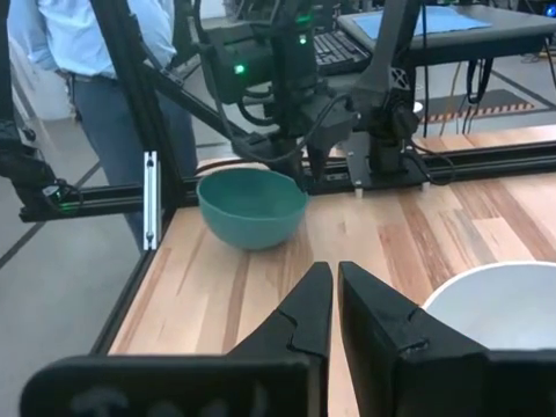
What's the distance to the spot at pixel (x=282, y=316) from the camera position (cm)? 7.1
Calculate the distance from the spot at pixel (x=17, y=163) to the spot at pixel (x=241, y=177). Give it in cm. 36.5
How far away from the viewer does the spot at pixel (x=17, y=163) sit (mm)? 618
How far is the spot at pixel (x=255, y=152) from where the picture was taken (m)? 0.436
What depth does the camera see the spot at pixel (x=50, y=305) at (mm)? 1754
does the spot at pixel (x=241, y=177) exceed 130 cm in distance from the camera nope
